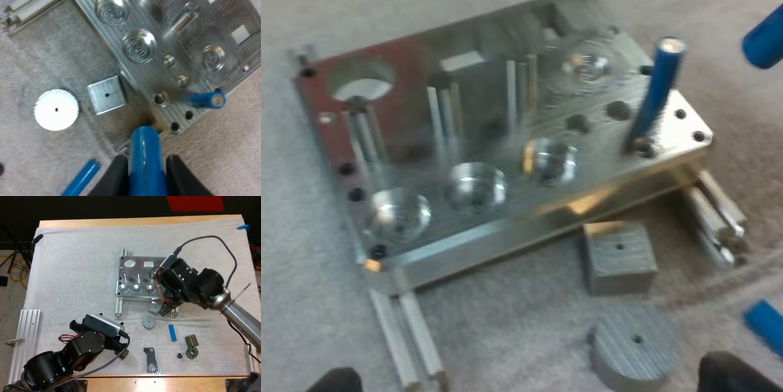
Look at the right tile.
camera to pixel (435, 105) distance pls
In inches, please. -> 15.6 in
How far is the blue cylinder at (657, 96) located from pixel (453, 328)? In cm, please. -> 20.6 cm
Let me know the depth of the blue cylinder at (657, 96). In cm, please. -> 43.0 cm
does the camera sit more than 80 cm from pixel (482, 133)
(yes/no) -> No
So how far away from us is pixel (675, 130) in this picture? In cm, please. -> 42.4 cm
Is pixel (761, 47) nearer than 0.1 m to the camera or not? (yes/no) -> No
